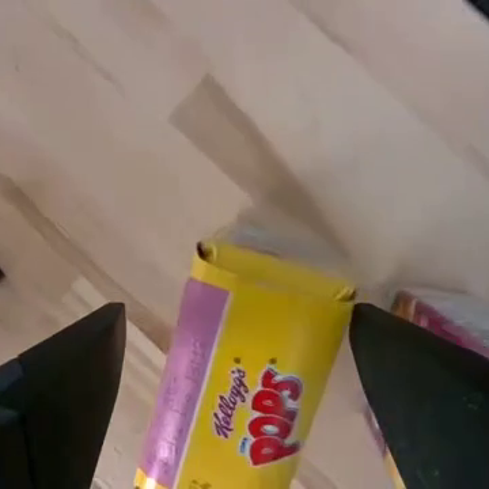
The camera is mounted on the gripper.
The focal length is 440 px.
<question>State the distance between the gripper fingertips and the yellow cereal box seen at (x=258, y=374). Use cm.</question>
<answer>1.3</answer>
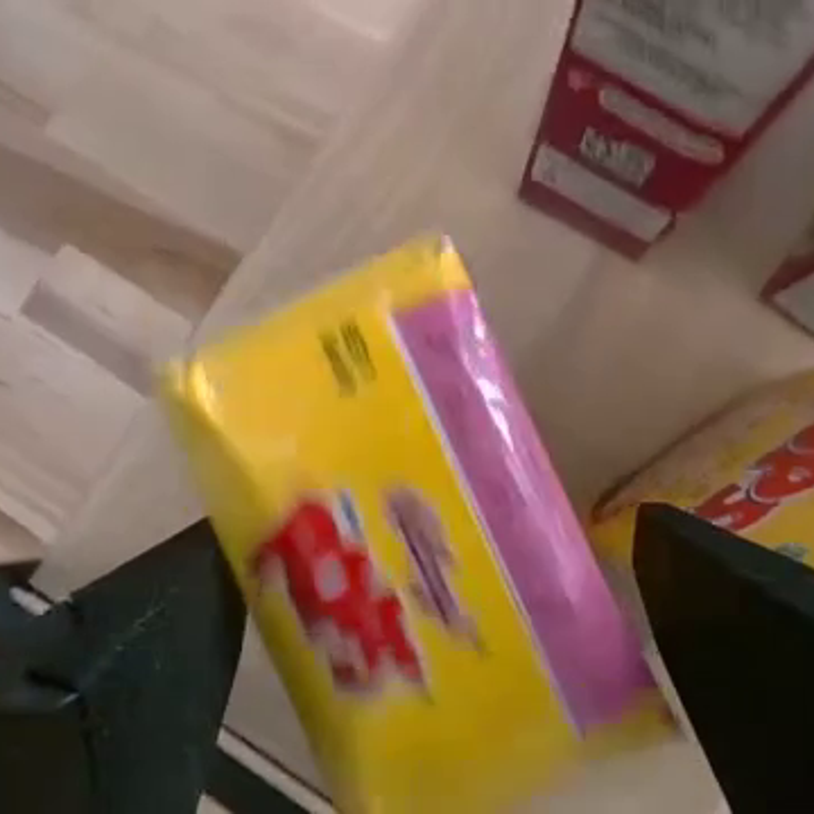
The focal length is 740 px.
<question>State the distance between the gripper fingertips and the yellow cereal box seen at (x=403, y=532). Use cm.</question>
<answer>2.7</answer>
